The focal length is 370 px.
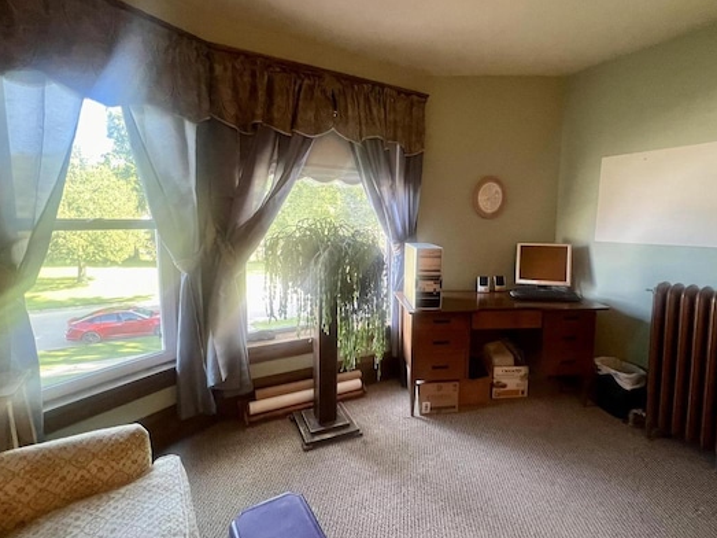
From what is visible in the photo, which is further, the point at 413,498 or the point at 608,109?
the point at 608,109

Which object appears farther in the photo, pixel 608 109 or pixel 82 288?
pixel 608 109

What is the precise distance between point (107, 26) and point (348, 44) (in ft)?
4.45

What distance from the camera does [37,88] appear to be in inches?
58.6

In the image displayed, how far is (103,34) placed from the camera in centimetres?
162

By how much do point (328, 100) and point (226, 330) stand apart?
1.58 m

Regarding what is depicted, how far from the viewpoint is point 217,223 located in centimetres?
218

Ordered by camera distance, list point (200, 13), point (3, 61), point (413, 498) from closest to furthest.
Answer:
point (3, 61), point (413, 498), point (200, 13)

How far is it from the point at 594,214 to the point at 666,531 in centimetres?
198

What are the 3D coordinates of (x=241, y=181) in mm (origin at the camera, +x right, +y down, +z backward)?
(-679, -518, -2209)

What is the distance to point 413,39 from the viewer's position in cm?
227

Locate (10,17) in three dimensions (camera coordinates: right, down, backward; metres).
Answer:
(-1.23, -0.89, -1.36)

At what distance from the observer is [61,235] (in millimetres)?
1781

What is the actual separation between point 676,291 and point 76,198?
10.4ft

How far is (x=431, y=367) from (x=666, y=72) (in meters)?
2.40

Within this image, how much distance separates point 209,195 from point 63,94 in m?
0.75

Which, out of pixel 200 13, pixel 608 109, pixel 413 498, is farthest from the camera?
pixel 608 109

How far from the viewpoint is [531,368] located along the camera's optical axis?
2907 mm

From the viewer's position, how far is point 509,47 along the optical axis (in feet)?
7.68

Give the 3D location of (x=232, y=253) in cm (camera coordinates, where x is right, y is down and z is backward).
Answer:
(-74, -10, -222)

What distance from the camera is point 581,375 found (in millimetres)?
2550

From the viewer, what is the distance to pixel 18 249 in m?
1.55

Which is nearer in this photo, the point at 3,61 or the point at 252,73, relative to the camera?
the point at 3,61
